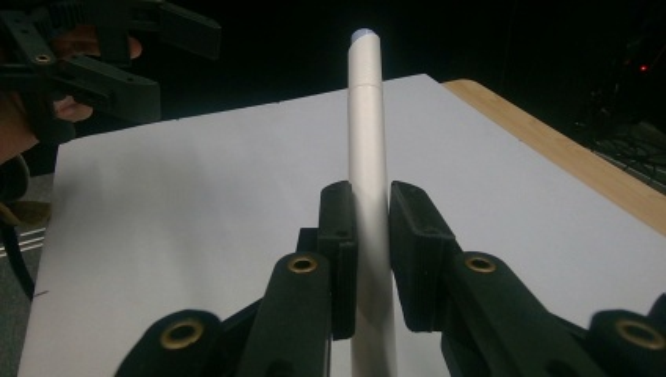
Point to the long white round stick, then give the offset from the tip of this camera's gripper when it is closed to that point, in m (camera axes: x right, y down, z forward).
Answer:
(369, 157), offset (0.001, -0.015, -0.020)

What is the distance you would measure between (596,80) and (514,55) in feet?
1.024

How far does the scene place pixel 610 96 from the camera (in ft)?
5.091

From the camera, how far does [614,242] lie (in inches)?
12.07

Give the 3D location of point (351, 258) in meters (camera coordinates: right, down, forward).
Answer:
(0.004, 0.015, 0.071)

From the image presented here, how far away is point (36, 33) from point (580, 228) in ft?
1.391

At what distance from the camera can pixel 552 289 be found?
26.7 cm

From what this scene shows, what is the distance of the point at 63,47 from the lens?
0.222 metres

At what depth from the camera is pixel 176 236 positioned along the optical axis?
0.289 meters

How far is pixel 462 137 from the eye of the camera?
42.2cm

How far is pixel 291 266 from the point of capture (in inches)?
2.64

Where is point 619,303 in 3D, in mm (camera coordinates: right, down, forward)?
(221, 89, 261)

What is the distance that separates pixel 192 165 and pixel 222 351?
0.333 metres

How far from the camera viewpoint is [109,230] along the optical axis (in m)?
0.291

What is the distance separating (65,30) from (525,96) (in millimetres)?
1620

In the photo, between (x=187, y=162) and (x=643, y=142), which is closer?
(x=187, y=162)

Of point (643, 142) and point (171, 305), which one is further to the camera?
point (643, 142)

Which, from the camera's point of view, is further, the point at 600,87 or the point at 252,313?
the point at 600,87
